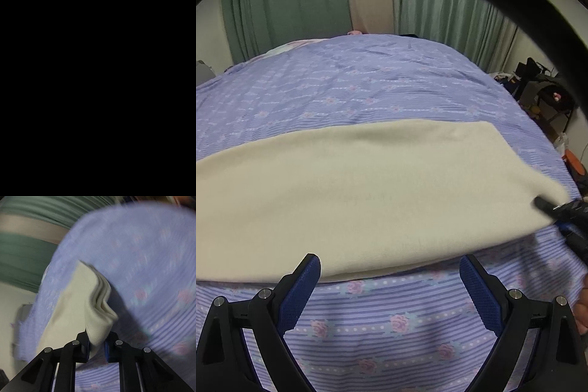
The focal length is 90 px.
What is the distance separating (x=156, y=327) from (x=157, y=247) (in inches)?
4.82

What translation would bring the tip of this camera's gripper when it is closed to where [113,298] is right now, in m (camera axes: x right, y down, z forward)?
(0.025, -0.037, 0.025)

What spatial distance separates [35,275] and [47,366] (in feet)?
8.21

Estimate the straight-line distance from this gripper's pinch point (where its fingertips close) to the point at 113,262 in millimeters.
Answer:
122

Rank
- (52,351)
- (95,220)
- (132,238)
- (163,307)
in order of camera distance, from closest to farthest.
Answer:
(52,351) → (163,307) → (132,238) → (95,220)

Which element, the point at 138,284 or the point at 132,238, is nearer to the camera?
the point at 138,284

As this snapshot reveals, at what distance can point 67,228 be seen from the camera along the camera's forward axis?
1520 millimetres

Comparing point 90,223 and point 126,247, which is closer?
point 126,247

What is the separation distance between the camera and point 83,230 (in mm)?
424

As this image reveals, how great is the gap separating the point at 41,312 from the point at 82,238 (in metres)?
0.55

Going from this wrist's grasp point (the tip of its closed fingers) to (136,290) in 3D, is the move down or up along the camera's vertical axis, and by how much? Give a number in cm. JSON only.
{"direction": "up", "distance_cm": 4.9}

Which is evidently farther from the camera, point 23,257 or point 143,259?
point 23,257

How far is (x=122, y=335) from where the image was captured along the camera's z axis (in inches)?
4.66

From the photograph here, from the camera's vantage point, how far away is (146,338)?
9.3 centimetres

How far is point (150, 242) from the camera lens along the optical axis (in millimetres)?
127

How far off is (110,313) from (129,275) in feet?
0.24

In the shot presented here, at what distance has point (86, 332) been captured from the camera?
0.315ft

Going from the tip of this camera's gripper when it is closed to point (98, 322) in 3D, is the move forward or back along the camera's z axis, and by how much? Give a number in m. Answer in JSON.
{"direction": "back", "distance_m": 0.037}

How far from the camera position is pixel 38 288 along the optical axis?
217.8 centimetres

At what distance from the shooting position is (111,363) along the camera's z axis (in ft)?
0.37

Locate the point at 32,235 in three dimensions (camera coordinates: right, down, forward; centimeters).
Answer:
(-136.0, -126.1, 127.7)

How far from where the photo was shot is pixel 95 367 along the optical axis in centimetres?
12.9

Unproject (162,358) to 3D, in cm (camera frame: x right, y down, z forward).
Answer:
(7.5, 7.3, 6.9)

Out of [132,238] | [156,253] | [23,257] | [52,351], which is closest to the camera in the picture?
[52,351]

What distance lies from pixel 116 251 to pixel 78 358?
19.5 cm

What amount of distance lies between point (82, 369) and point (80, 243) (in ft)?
1.45

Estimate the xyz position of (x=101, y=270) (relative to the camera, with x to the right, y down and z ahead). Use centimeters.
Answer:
(0.8, -5.2, 19.8)
